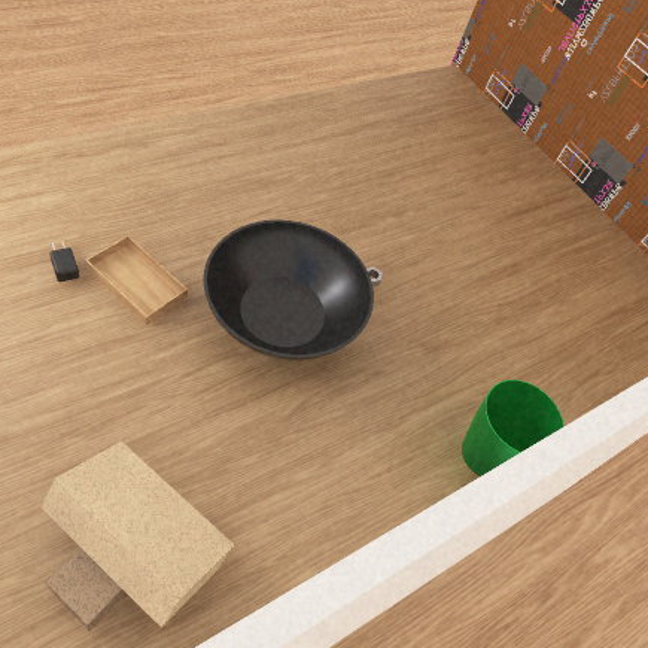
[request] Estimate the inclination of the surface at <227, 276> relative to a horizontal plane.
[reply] 48°
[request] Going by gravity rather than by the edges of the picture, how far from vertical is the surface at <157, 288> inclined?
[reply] 90°
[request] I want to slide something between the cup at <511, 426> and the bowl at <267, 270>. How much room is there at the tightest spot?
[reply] 6.7 inches
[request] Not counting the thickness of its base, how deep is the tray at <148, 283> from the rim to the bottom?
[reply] 0.7 inches
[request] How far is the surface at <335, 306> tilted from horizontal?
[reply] 42°
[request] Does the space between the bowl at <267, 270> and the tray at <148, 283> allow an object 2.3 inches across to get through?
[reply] no
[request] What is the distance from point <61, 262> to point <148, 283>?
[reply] 4.4 inches
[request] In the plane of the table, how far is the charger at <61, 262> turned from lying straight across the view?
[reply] 64°
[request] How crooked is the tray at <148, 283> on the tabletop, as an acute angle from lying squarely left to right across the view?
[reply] 41°
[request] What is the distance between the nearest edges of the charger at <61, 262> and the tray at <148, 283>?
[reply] 0.5 inches
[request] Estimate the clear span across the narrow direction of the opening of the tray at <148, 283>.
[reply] 2.6 inches
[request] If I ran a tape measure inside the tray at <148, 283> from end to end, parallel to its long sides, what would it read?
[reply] 4.6 inches
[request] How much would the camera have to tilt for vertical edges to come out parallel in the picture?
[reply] 54°
